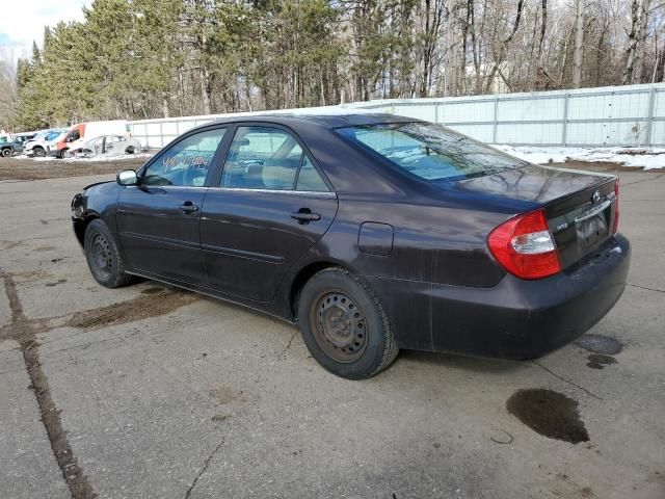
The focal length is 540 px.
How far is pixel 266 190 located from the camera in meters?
3.60

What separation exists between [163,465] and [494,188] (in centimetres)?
220

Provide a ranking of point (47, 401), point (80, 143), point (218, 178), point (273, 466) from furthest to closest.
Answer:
point (80, 143), point (218, 178), point (47, 401), point (273, 466)

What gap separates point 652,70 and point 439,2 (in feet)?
42.5

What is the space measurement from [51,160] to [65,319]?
102 feet

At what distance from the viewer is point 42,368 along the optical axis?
3.67 meters

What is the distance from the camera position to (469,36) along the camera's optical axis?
38.5 metres

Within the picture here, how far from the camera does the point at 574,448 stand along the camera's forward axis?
8.52 feet

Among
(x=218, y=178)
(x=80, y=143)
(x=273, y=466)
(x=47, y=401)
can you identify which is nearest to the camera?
(x=273, y=466)

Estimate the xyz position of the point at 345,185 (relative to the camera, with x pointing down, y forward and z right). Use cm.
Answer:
(-37, 318, 8)

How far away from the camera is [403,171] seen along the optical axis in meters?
3.11

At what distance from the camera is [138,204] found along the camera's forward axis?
4594mm

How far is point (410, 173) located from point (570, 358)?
5.39ft

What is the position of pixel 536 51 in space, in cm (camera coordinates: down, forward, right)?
(-1262, 3466, 1302)

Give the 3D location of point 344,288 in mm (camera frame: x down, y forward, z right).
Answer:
(227, 3166, 70)

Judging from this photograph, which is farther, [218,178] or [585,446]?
[218,178]

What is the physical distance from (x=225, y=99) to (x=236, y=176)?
4854 centimetres

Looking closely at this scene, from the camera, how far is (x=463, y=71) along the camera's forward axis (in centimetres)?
3419

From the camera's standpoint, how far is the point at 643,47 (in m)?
26.3

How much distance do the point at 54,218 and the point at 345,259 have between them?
29.4 feet

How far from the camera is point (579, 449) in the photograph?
8.49 feet

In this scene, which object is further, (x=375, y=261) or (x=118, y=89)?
(x=118, y=89)

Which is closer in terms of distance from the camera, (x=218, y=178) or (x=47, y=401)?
(x=47, y=401)
